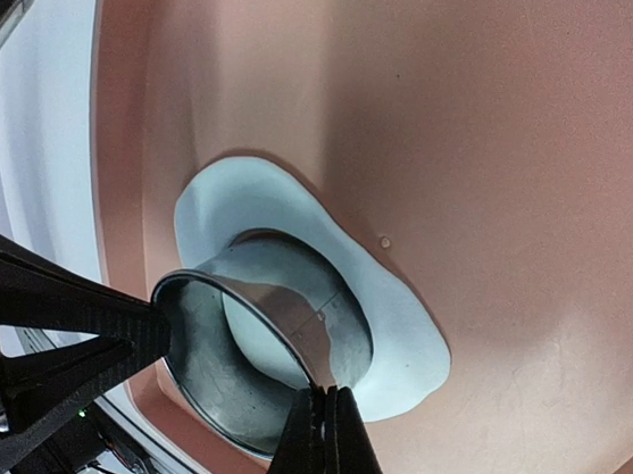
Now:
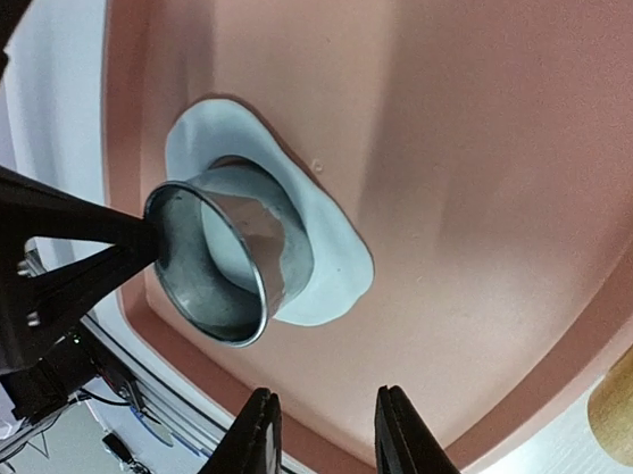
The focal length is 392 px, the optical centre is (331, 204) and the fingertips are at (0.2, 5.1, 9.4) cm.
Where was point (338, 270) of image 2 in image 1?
[406, 365]
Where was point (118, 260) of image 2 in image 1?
[116, 355]
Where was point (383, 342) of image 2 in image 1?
[456, 440]
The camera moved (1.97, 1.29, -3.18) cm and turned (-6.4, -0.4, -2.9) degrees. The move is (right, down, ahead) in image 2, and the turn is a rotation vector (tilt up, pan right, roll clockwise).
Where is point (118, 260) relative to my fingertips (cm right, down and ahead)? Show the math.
Same point in image 1: (116, 355)
Lens distortion: too large to triangulate
Estimated depth ≈ 14.5 cm
Right of the camera ≈ -8.8 cm
Down from the camera ≈ 2.3 cm
Offset = (right, down, depth) − fingertips = (-8.8, 2.3, 14.5) − (0.2, 5.1, 9.4) = (-9.0, -2.8, 5.1) cm
Would the fingertips close on that exact spot? no
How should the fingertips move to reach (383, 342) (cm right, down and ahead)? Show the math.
Same point in image 1: (456, 440)
Lens distortion: too large to triangulate
Estimated depth ≈ 15.2 cm
Right of the camera ≈ 2.1 cm
Down from the camera ≈ 5.6 cm
Offset = (right, down, depth) − fingertips = (2.1, 5.6, 15.2) − (0.2, 5.1, 9.4) = (1.9, 0.5, 5.8) cm
Would the fingertips close on that exact spot? no
